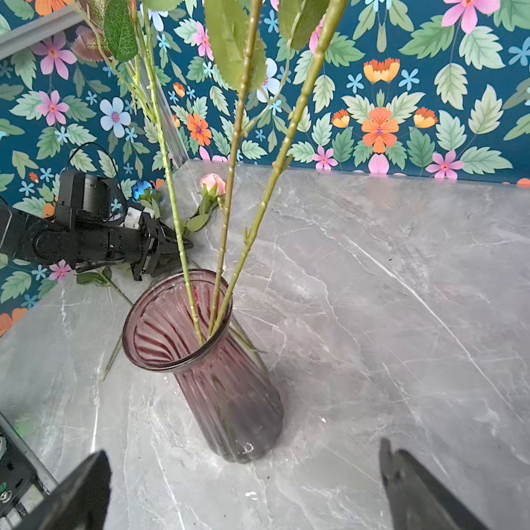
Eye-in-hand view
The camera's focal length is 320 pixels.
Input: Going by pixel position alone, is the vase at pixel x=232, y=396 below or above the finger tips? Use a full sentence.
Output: In the photo, the vase at pixel x=232, y=396 is above the finger tips.
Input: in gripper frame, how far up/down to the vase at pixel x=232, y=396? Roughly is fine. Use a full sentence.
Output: The gripper's vertical error to the vase at pixel x=232, y=396, expressed in its own frame, is 6 inches down.
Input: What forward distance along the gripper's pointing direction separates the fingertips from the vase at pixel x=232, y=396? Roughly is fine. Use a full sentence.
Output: Only counting the approach direction, the vase at pixel x=232, y=396 is forward of the fingertip plane by 7 inches.
